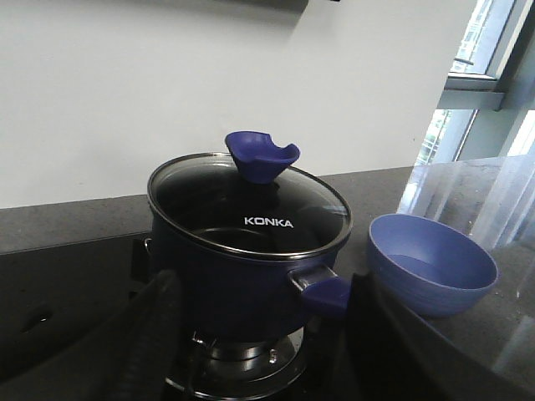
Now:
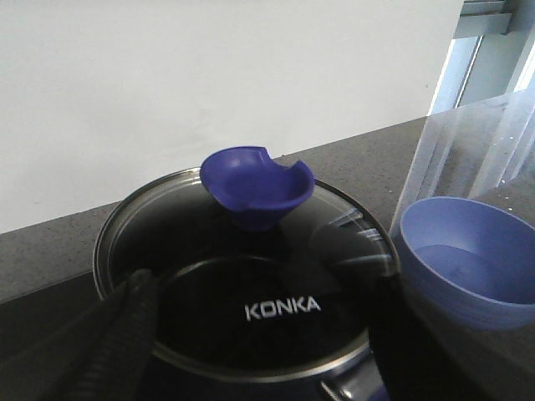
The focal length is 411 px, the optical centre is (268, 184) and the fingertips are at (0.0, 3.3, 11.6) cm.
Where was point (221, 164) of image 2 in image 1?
[239, 139]
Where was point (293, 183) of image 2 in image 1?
[285, 154]
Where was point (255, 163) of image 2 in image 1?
[261, 142]
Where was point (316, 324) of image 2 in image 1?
[289, 236]
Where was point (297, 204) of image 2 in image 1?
[285, 162]
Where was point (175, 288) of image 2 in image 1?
[198, 212]
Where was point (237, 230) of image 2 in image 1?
[244, 188]
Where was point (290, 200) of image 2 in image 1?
[281, 159]
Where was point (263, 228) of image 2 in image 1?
[262, 181]
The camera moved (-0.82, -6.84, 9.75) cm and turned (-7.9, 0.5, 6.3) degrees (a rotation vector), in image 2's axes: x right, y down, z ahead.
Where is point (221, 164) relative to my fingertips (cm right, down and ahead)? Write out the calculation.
Same point in image 1: (239, 139)
Lens distortion: small
Without the rotation = (239, 139) rotated by (7.9, -0.5, -6.3) degrees = (227, 84)
Disparity in y = 84 - 164 = -80 px
Pixels from centre = 84 - 184 = -100 px
Depth = (focal length × move down - pixels from centre × move ahead) / disparity = (411 × (-6.84) - (-100) × 9.75) / (-80) = (-2811.24 - (-975)) / (-80) = -1836.24 / (-80) = 23.0 cm
Right of the camera = (x - centre x) × depth / focal length = (221 - 268) × 23.0 / 411 = -2.6 cm
Down from the camera = (y - centre y) × depth / focal length = (164 - 184) × 23.0 / 411 = -1.1 cm
From the fingertips = (right, down, depth) - fingertips = (-2.6, -1.1, 23.0) - (0.0, 3.3, 11.6) = (-2.6, -4.4, 11.4) cm
Would the fingertips close on that exact spot? no
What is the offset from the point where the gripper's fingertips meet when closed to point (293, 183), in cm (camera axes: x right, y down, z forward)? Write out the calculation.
Same point in image 1: (285, 154)
Lens distortion: small
Without the rotation = (285, 154) rotated by (7.9, -0.5, -6.3) degrees = (275, 95)
Disparity in y = 95 - 183 = -88 px
Pixels from centre = 95 - 184 = -89 px
Depth = (focal length × move down - pixels from centre × move ahead) / disparity = (411 × (-6.84) - (-89) × 9.75) / (-88) = (-2811.24 - (-867.75)) / (-88) = -1943.49 / (-88) = 22.1 cm
Right of the camera = (x - centre x) × depth / focal length = (293 - 268) × 22.1 / 411 = 1.3 cm
Down from the camera = (y - centre y) × depth / focal length = (183 - 184) × 22.1 / 411 = -0.1 cm
From the fingertips = (right, down, depth) - fingertips = (1.3, -0.1, 22.1) - (0.0, 3.3, 11.6) = (1.3, -3.4, 10.5) cm
Would the fingertips close on that exact spot? no
